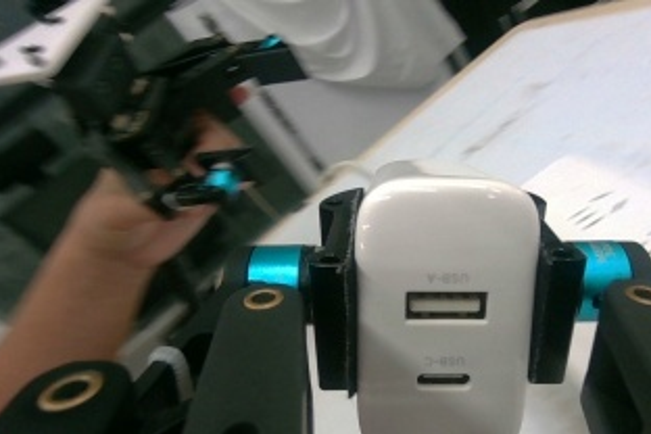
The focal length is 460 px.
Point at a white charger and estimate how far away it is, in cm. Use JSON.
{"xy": [449, 224], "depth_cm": 8.0}
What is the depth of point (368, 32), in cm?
196.0
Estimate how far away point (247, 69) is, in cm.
27.9
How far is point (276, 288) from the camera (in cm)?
7.7
